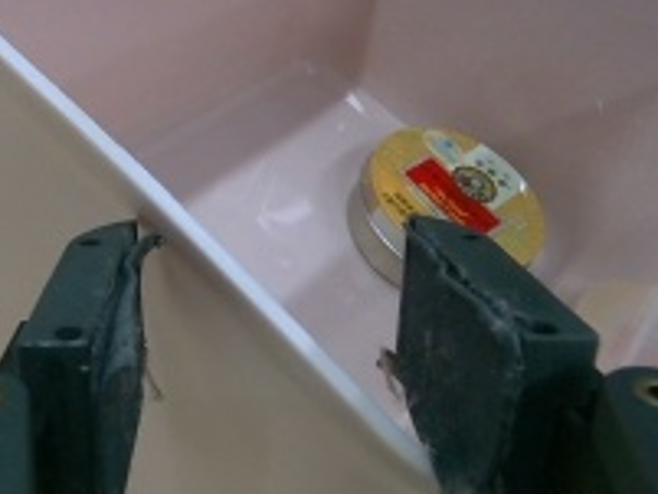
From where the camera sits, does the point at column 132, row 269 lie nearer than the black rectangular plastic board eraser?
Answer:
No black rectangular plastic board eraser in view, so I can't say.
What's the distance to the point at column 188, row 335 from the camera position?
Answer:
The distance from the camera to the point at column 188, row 335 is 0.104 metres.
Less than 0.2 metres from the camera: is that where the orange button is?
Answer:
I can't find the orange button in this picture.
Find a tin. Give the pixel, then the depth in metres.
Answer:
column 459, row 184, 0.292 metres
